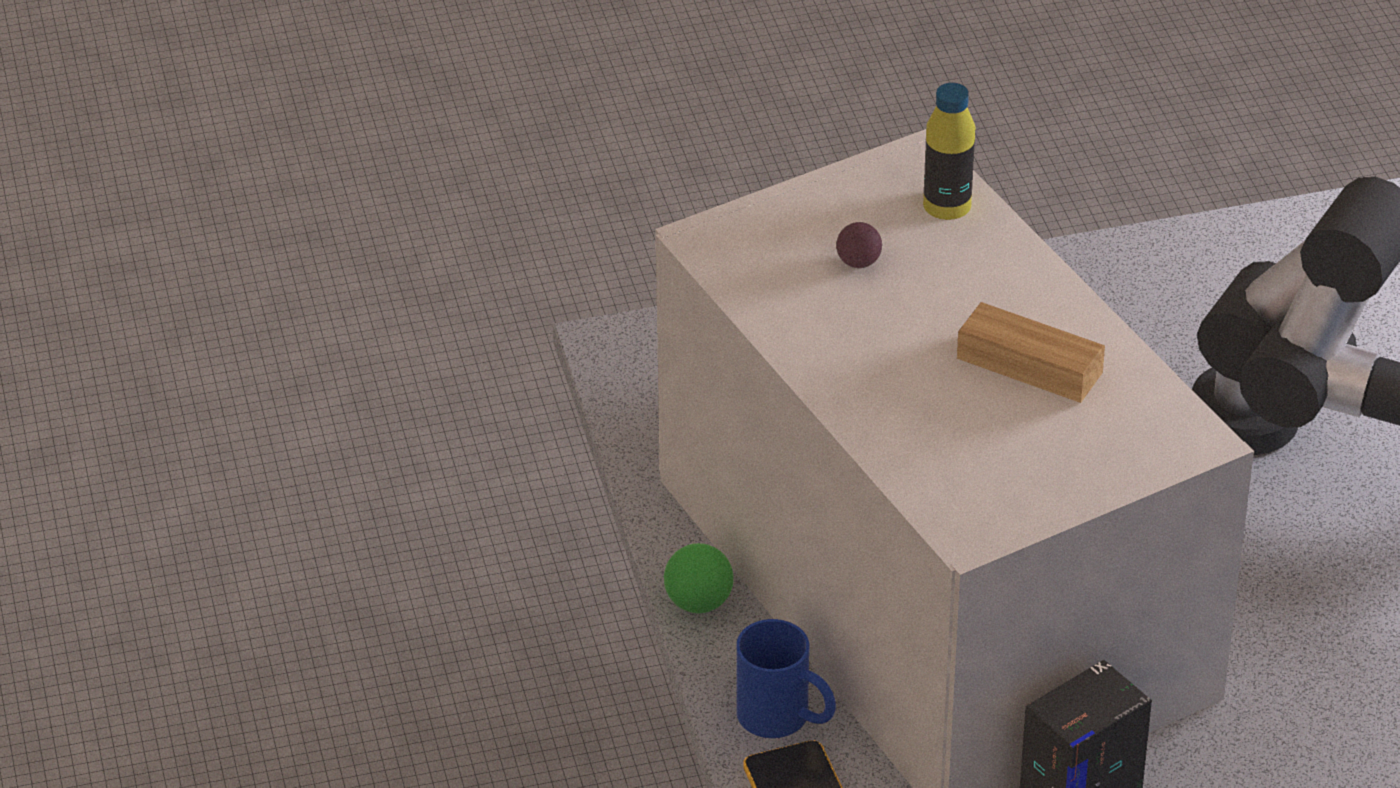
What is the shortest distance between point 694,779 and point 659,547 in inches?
33.94

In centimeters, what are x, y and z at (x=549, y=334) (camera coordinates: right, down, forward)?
(-20.0, -7.9, 520.5)

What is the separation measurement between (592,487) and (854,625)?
1449mm

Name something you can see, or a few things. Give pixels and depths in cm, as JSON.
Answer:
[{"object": "block", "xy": [1030, 352], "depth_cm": 348.9}, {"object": "bottle", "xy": [949, 154], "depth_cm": 362.8}]

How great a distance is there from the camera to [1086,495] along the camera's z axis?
3403 mm

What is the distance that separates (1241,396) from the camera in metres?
3.877

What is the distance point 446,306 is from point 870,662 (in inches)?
70.58

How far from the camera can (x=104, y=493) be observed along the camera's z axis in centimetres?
498.4

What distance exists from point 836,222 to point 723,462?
0.252 meters

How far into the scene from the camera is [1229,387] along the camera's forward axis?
387.8 centimetres

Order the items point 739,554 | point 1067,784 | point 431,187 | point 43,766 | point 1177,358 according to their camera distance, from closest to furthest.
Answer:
point 1067,784 < point 739,554 < point 1177,358 < point 43,766 < point 431,187

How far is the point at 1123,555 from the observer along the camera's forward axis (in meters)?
3.436

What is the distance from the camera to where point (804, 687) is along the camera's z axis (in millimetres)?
3602

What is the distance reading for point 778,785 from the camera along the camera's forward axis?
3569 mm

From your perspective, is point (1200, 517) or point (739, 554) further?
point (739, 554)

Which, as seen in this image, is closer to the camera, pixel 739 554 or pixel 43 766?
pixel 739 554

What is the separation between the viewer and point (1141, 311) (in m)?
4.065

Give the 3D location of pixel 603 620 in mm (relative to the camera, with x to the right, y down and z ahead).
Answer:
(-119, 278, 4811)
